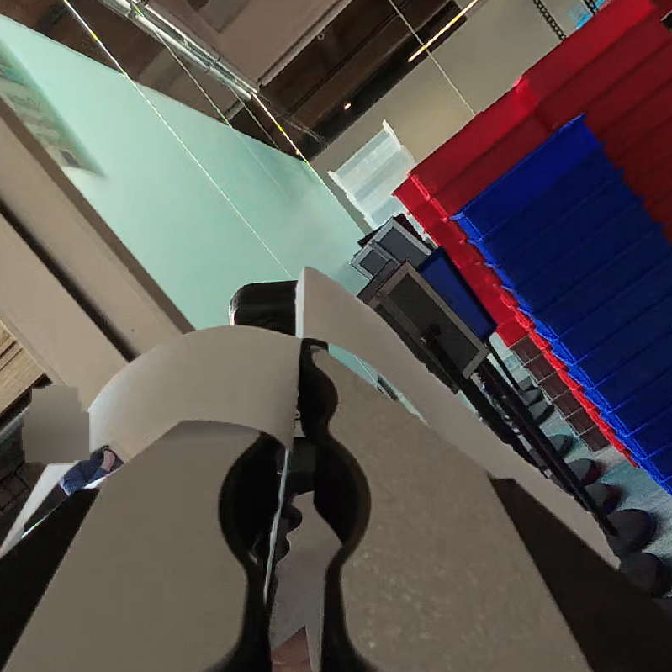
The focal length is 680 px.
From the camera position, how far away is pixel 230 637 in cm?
7.0

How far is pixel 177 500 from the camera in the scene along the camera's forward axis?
0.293 feet

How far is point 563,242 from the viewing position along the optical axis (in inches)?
79.80

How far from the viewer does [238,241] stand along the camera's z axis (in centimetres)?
147.6

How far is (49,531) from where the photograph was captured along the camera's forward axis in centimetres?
8.3

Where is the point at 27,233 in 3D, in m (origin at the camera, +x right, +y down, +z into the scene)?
(-0.304, -0.093, 0.664)

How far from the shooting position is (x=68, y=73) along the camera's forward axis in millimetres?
1228

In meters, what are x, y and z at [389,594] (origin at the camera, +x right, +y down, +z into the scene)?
(0.006, 0.031, 0.076)

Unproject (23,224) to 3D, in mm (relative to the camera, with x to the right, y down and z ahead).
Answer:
(-307, -102, 662)

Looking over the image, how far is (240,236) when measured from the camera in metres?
1.511

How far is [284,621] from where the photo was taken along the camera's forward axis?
8.04 inches

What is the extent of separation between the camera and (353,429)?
0.106 m
